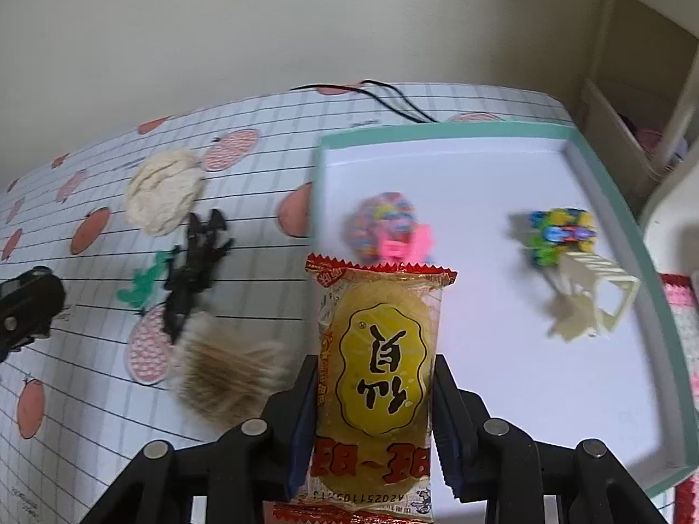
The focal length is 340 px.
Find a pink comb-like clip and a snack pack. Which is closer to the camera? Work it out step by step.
Pink comb-like clip: pixel (393, 252), depth: about 19.0 cm
Snack pack: pixel (369, 474), depth: about 9.2 cm
Compare the depths: 9.2 < 19.0
Answer: snack pack
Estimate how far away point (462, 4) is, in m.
0.308
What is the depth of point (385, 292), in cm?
11.3
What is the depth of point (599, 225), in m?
0.223
